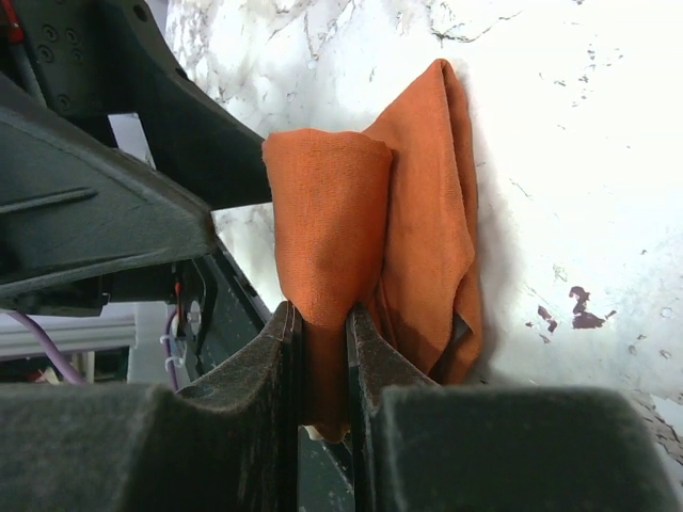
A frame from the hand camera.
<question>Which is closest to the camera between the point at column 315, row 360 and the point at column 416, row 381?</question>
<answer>The point at column 416, row 381</answer>
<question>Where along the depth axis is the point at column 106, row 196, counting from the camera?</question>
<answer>Roughly 0.118 m</answer>
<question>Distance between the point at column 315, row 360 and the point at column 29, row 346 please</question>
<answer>Roughly 0.592 m</answer>
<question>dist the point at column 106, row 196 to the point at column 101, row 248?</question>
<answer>Roughly 0.017 m</answer>
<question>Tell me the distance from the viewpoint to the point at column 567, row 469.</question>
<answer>Roughly 0.029 m</answer>
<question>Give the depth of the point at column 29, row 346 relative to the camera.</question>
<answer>Roughly 0.546 m</answer>
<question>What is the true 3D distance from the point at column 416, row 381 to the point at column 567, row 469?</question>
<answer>Roughly 0.051 m</answer>
